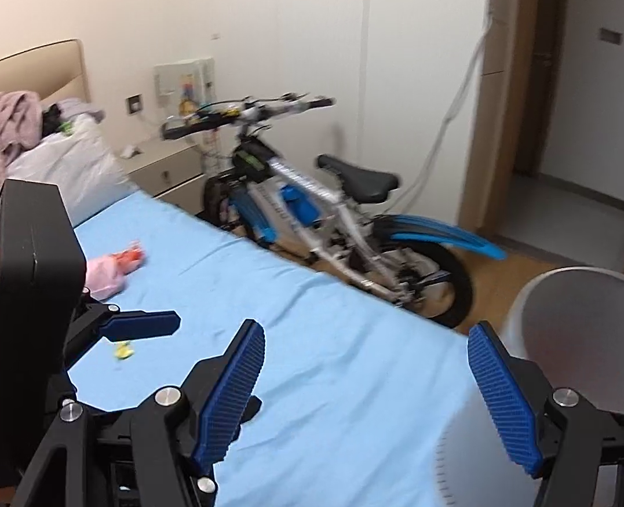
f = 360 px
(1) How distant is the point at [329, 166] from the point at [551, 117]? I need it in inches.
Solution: ~85.0 in
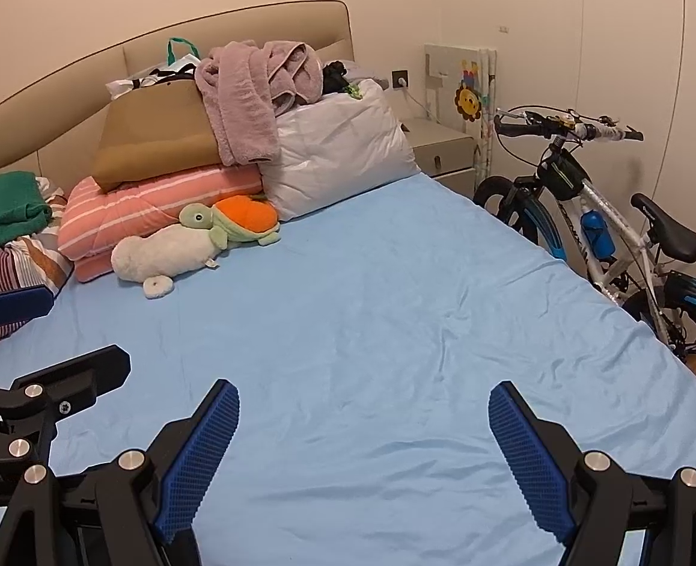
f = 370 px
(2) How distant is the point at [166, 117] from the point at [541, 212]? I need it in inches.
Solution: ~46.5 in
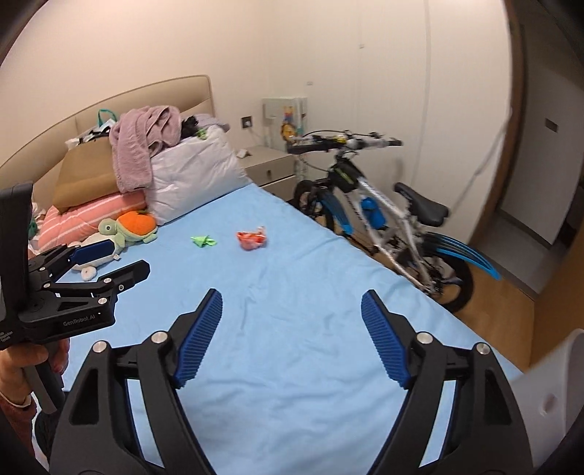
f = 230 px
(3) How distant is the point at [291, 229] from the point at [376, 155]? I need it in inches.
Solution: ~28.3 in
